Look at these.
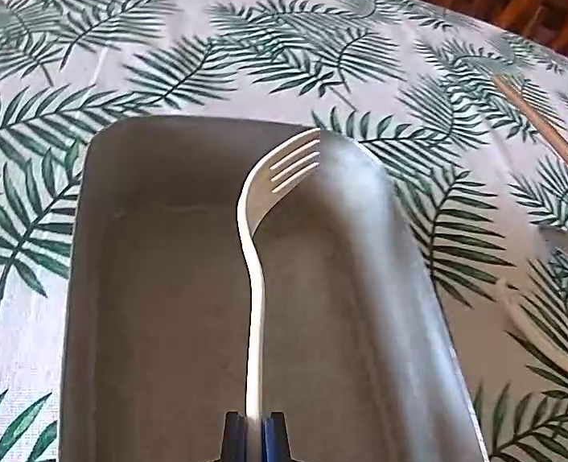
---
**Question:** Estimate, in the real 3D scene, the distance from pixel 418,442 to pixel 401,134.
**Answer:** ~23.1 centimeters

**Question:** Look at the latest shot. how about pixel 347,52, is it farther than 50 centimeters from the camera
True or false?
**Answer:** false

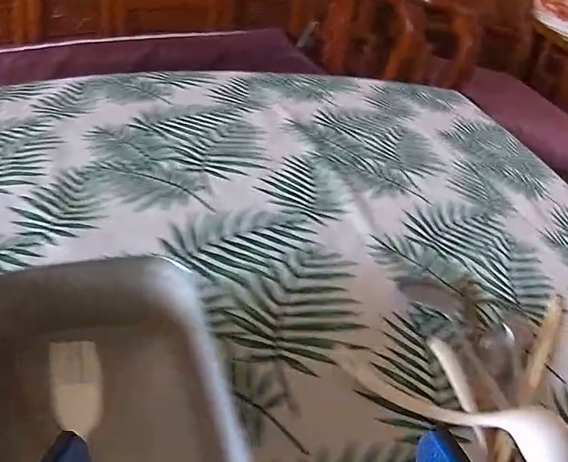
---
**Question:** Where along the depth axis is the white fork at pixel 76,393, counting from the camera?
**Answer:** ~22.9 centimeters

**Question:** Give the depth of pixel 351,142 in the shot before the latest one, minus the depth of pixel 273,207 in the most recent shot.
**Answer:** -19.2 centimeters

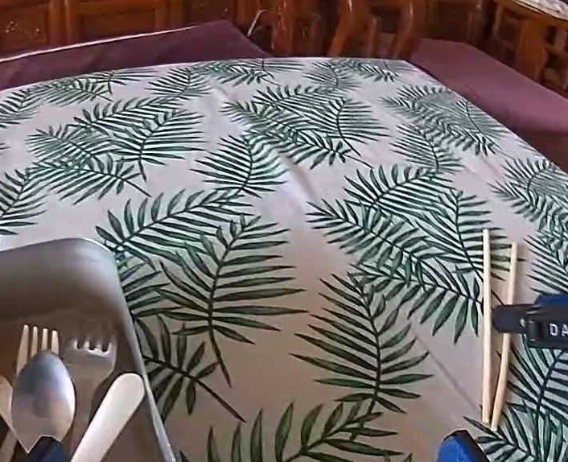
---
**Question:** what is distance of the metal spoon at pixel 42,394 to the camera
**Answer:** ~18.5 centimeters

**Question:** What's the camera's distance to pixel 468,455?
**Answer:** ~9.9 centimeters

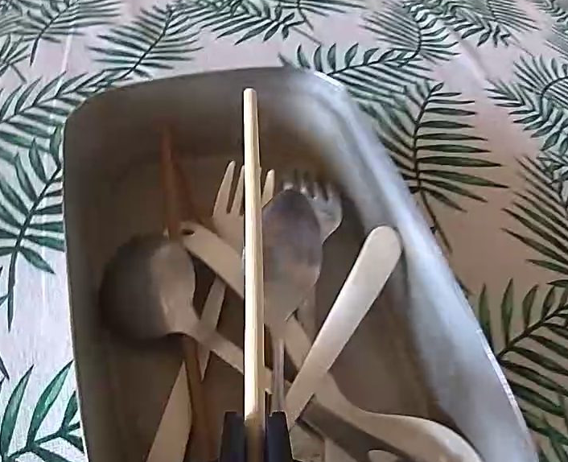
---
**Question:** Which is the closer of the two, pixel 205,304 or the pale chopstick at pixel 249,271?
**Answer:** the pale chopstick at pixel 249,271

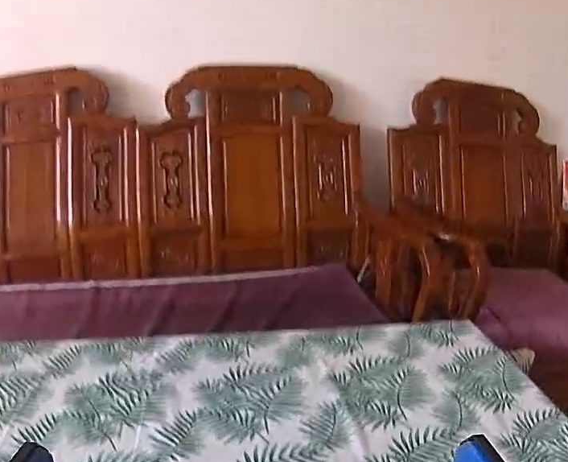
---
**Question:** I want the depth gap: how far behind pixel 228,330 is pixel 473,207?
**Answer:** ~49.7 centimeters

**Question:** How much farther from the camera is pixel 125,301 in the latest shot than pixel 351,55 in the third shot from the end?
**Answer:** 46.1 centimeters

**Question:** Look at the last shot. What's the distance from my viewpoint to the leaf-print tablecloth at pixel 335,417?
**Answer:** ~68.0 centimeters

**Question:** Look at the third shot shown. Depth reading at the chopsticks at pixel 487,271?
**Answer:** ~35.7 centimeters

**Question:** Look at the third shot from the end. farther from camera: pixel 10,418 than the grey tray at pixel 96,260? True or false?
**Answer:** false

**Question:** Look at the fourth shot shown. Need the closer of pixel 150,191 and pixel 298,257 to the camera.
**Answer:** pixel 298,257

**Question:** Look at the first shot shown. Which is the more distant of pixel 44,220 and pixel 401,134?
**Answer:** pixel 401,134

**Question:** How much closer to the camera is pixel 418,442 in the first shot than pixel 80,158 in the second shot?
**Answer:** 26.0 centimeters

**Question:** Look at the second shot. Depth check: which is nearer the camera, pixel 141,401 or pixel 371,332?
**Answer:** pixel 141,401

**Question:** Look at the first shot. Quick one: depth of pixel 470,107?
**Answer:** ~40.4 centimeters

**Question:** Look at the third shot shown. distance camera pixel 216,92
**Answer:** ~57.0 centimeters

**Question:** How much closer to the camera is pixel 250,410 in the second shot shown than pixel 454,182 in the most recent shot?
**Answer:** 138.8 centimeters

